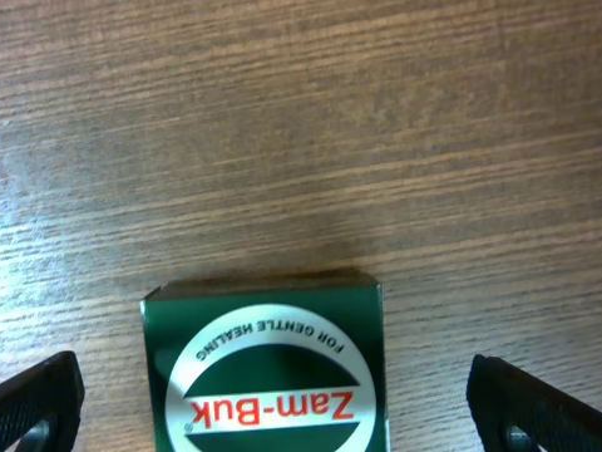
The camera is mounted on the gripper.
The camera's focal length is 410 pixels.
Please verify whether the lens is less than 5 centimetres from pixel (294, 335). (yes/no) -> No
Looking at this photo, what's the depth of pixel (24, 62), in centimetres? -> 12.6
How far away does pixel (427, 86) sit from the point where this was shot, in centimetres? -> 13.3
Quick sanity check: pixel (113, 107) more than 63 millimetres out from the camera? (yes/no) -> Yes
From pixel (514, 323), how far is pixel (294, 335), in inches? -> 3.2
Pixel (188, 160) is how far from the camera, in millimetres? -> 130
